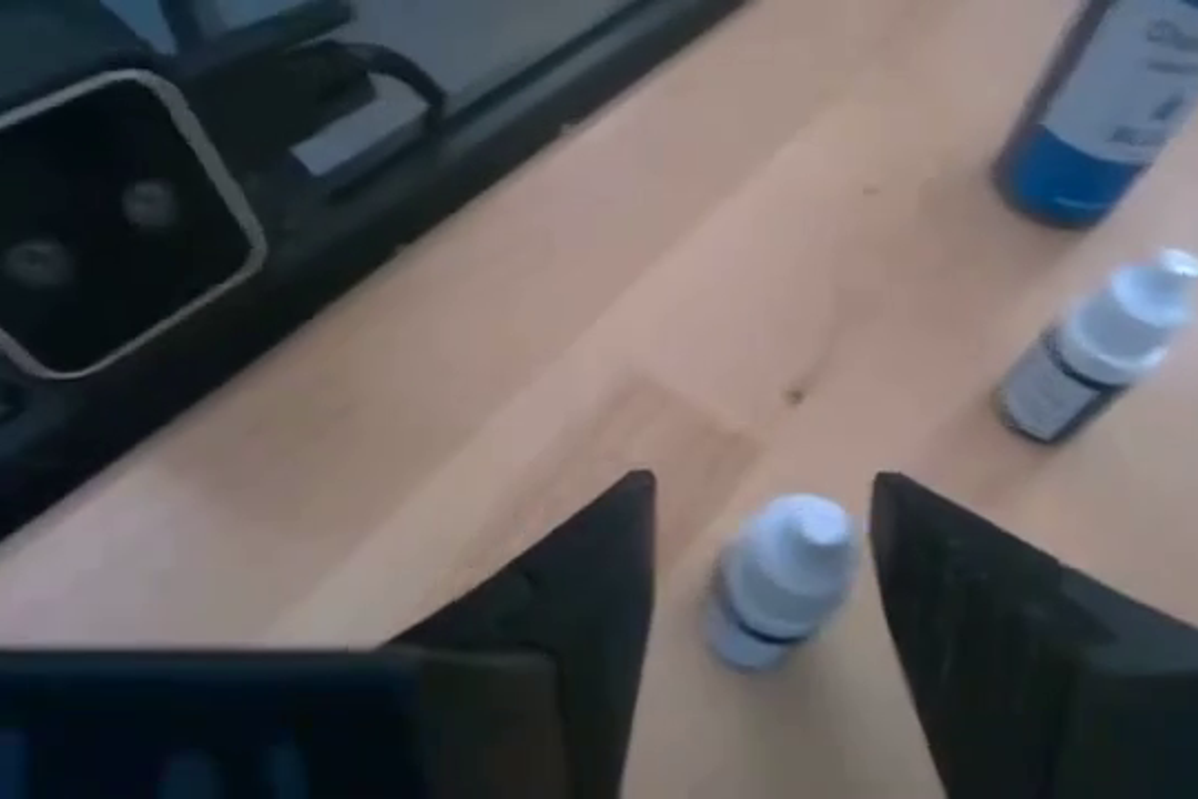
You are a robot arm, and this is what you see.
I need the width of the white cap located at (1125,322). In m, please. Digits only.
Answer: 0.014
